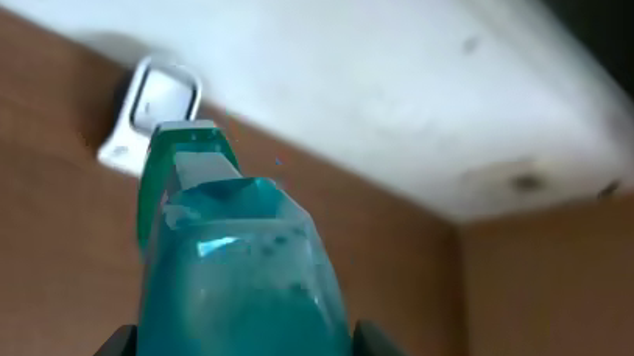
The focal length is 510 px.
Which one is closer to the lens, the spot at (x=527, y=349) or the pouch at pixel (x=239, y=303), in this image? pouch at pixel (x=239, y=303)
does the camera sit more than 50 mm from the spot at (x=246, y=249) yes
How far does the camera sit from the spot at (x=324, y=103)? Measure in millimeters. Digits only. 732
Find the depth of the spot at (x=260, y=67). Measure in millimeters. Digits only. 656
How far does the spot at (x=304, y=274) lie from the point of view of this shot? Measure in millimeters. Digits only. 85
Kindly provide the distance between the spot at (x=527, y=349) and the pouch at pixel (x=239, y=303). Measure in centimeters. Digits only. 107.2
